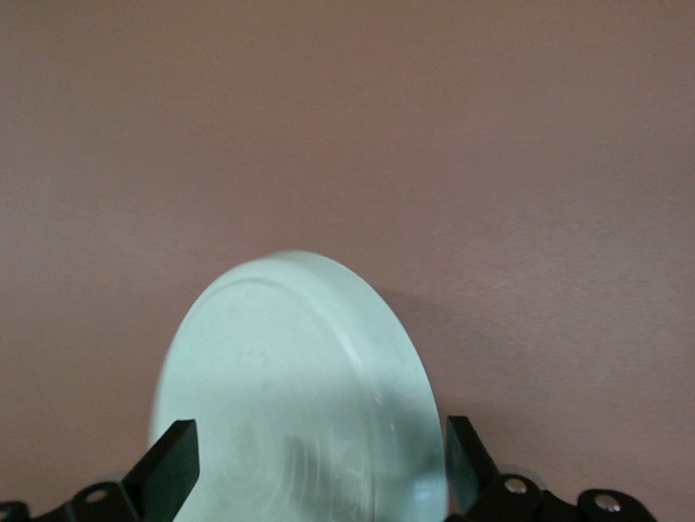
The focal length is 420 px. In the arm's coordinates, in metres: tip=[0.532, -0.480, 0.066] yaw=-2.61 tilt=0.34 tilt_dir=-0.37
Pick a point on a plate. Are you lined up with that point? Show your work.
Plate: at (293, 367)
Going straight down, the gripper lands at: (324, 425)
Error right in the picture ≈ -0.009 m
Error up in the picture ≈ 0.023 m
Picture right, in the arm's axes = (cos(yaw), sin(yaw)) = (cos(-2.61), sin(-2.61)) = (-0.862, -0.507)
Picture up, in the arm's axes = (-sin(yaw), cos(yaw)) = (0.507, -0.862)
Move = error right * picture right + error up * picture up = -0.009 * (-0.862, -0.507) + 0.023 * (0.507, -0.862) = (0.019, -0.015) m
New position = tip + move = (0.532, -0.480) + (0.019, -0.015) = (0.551, -0.495) m
Distance to move = sqrt(0.019^2 + (-0.015)^2) = 0.024 m
Lined up (within 0.02 m)? 0.024 >= 0.02, so no
